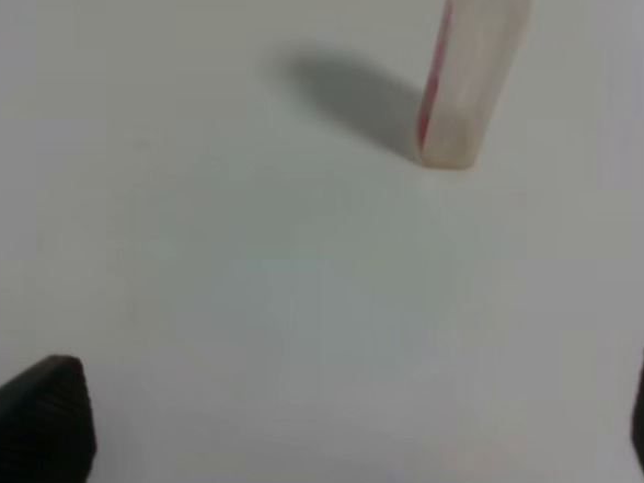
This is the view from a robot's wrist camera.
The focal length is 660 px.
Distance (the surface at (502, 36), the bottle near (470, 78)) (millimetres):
30
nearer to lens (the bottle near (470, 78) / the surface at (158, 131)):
bottle near (470, 78)
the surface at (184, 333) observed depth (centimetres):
35.4
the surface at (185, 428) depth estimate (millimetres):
322
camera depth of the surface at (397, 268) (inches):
15.4
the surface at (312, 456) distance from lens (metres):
0.317
